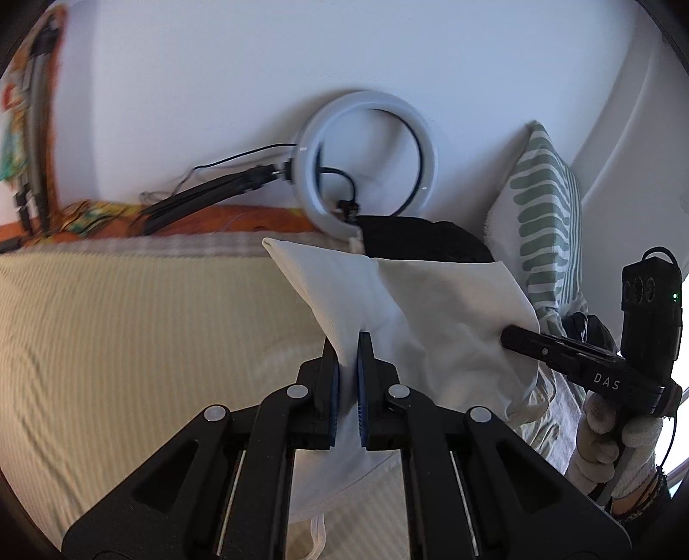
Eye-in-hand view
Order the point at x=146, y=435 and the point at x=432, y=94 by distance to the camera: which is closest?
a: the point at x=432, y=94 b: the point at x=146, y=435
b
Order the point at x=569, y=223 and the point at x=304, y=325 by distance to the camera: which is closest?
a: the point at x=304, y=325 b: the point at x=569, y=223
a
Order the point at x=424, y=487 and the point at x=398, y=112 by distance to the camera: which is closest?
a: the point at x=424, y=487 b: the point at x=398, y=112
a
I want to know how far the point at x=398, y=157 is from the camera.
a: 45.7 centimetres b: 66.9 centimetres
a
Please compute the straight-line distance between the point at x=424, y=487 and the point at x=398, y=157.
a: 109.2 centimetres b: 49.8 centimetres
b
